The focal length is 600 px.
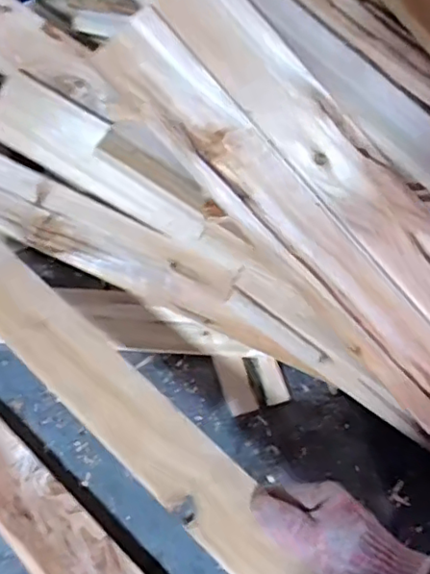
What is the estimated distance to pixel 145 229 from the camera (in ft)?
2.08

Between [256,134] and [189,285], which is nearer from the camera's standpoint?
[256,134]

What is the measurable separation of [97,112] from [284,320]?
0.28 meters

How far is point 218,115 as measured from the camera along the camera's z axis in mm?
520

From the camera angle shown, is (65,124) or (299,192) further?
(65,124)

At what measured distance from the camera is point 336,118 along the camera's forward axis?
0.54 meters

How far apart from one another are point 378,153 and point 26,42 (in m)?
0.37

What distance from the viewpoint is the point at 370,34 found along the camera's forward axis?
580 mm

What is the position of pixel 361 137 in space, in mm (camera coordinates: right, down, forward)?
(130, -133, 547)

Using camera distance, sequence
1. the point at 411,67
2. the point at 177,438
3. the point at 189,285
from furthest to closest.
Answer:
the point at 189,285 → the point at 411,67 → the point at 177,438

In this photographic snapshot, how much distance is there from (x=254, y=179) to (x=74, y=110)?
0.21 metres

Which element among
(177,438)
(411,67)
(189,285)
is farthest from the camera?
(189,285)

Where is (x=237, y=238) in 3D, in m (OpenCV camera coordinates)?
(0.020, -0.044, 0.560)

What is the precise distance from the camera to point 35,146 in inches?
23.90

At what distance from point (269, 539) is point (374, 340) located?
0.20 meters

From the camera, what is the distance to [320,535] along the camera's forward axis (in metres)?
0.44

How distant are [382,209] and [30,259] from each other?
38.2 cm

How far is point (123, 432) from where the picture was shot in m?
0.51

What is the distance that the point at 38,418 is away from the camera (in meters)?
0.68

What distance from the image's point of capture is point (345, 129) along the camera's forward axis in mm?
545

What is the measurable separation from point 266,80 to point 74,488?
458 millimetres

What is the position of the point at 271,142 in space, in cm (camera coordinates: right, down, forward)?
(4.9, -12.5, 53.3)
